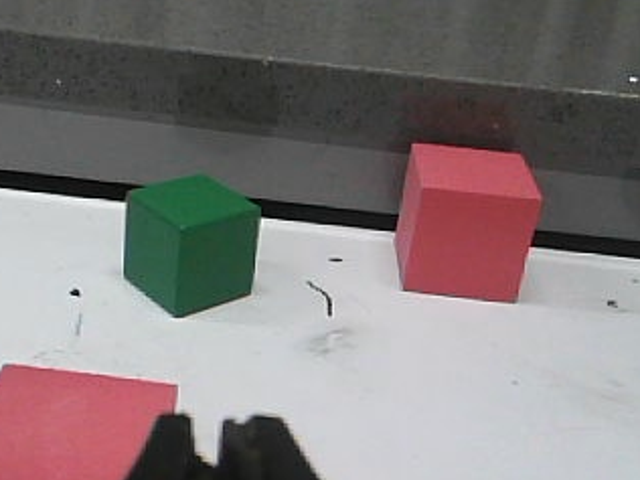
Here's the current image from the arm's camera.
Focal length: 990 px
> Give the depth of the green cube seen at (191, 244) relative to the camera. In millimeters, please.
Close to 461 millimeters.
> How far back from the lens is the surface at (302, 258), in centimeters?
Approximately 54.9 centimeters.
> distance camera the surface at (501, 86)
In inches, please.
It's 21.8 inches away.
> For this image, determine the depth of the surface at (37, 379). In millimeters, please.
Around 310 millimeters.
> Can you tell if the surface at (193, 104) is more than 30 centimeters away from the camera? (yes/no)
yes
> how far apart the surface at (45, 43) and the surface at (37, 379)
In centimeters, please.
28.9 centimeters or so.
